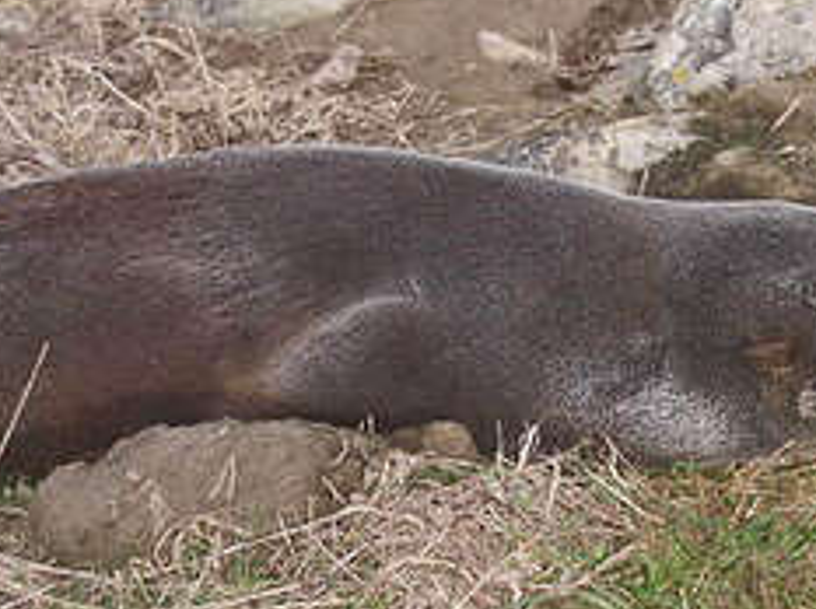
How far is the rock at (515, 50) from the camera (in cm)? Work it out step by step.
Edges: (476, 41), (554, 64)
Physical span: about 28.9 cm
Apparent span = sqrt((554 - 476)^2 + (64 - 41)^2) = 81 px
Focal length: about 1760 px
Depth = focal length * physical span / apparent span = 1760 * 28.9 / 81 = 628.0 cm
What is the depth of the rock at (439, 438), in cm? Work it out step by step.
Edges: (387, 436), (475, 441)
Physical span: about 20.8 cm
Apparent span = sqrt((475 - 387)^2 + (441 - 436)^2) = 88 px
Depth = focal length * physical span / apparent span = 1760 * 20.8 / 88 = 416.0 cm
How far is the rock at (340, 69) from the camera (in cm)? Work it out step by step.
Edges: (360, 48), (321, 88)
Physical span: about 19.9 cm
Apparent span = sqrt((360 - 321)^2 + (88 - 48)^2) = 56 px
Depth = focal length * physical span / apparent span = 1760 * 19.9 / 56 = 625.4 cm
